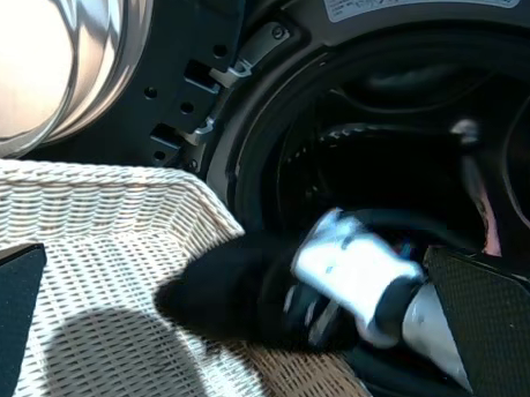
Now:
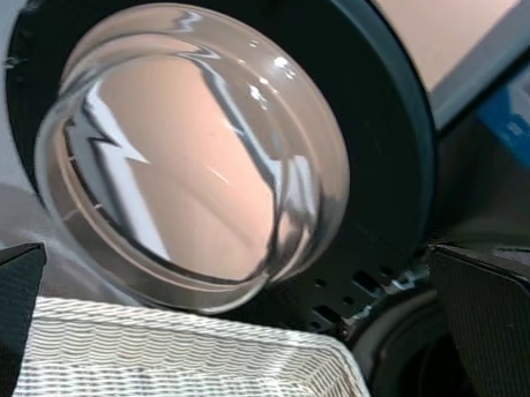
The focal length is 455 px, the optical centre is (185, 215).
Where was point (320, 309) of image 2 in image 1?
[159, 132]
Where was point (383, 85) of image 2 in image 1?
out of view
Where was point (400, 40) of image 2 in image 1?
out of view
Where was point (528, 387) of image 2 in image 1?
on the gripper
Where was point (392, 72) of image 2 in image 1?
out of view
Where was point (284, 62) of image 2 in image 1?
out of view
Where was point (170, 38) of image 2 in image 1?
out of view
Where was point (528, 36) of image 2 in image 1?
out of view
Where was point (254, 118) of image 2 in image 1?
out of view
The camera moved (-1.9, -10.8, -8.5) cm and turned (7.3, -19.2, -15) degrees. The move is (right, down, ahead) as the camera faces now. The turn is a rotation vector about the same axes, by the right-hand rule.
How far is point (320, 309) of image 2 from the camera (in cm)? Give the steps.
Match in image 1: (159, 132)
Lens distortion: small
Corrected for the turn = (159, 132) rotated by (-7.3, 19.2, 15) degrees = (328, 205)
Shift in y = 205 - 309 = -104 px
Pixels from centre = 205 - 215 = -10 px
Depth = (focal length * move down - pixels from centre * move ahead) / shift = (455 * (-10.8) - (-10) * (-8.5)) / (-104) = (-4914 - 85) / (-104) = -4999 / (-104) = 48.1 cm
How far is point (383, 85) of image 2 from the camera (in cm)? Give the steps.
Match in image 1: out of view, so can't triangulate
Depth: about 31.9 cm
